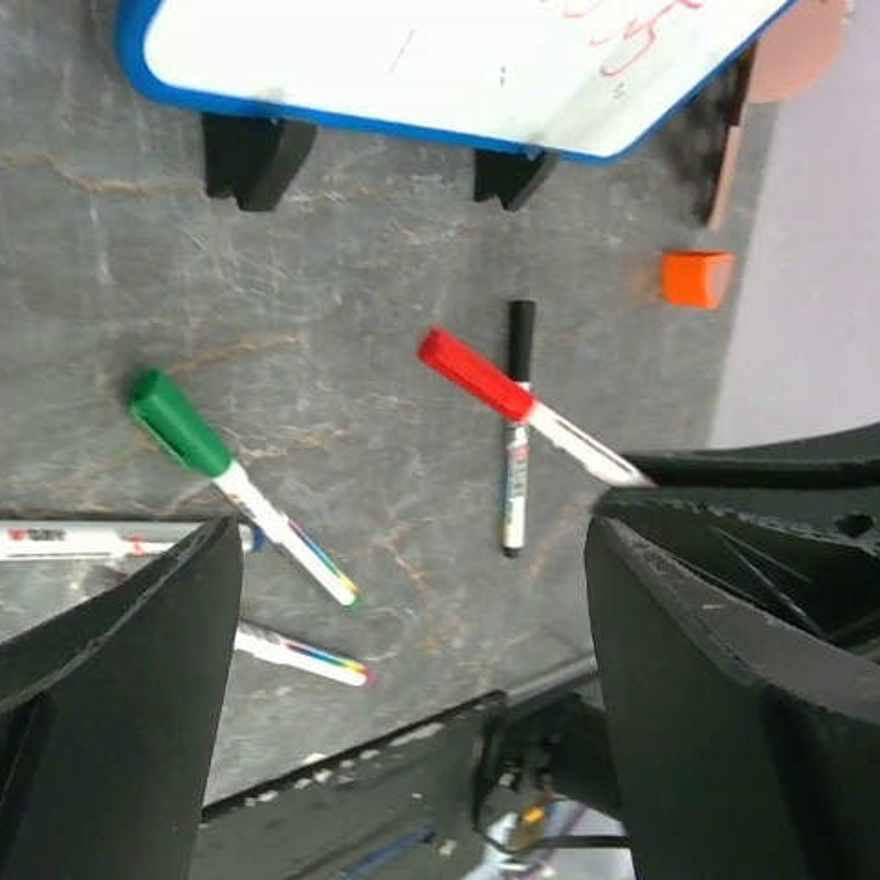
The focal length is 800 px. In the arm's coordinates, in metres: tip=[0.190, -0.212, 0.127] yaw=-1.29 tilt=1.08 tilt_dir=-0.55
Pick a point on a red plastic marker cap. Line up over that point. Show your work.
Red plastic marker cap: pixel (448, 356)
Going straight down, the gripper lands at: (66, 449)
Gap right in the image ~ 0.093 m
Gap up in the image ~ 0.020 m
Image right, in the arm's axes = (cos(yaw), sin(yaw)) = (cos(-1.29), sin(-1.29)) = (0.277, -0.961)
Image up, in the arm's axes = (-sin(yaw), cos(yaw)) = (0.961, 0.277)
Move = gap right * image right + gap up * image up = 0.093 * (0.277, -0.961) + 0.020 * (0.961, 0.277) = (0.045, -0.084) m
Target = tip + move = (0.190, -0.212) + (0.045, -0.084) = (0.235, -0.296) m
Length of the move = sqrt(0.045**2 + (-0.084)**2) = 0.095 m
Lined up already (within 0.02 m)? 0.095 >= 0.02, so no
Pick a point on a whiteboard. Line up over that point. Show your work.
Whiteboard: pixel (556, 74)
Going straight down, the gripper lands at: (66, 449)
Gap right in the image ~ 0.177 m
Gap up in the image ~ 0.116 m
Image right, in the arm's axes = (cos(yaw), sin(yaw)) = (cos(-1.29), sin(-1.29)) = (0.277, -0.961)
Image up, in the arm's axes = (-sin(yaw), cos(yaw)) = (0.961, 0.277)
Move = gap right * image right + gap up * image up = 0.177 * (0.277, -0.961) + 0.116 * (0.961, 0.277) = (0.161, -0.138) m
Target = tip + move = (0.190, -0.212) + (0.161, -0.138) = (0.351, -0.350) m
Length of the move = sqrt(0.161**2 + (-0.138)**2) = 0.212 m
Lined up already (within 0.02 m)? 0.212 >= 0.02, so no
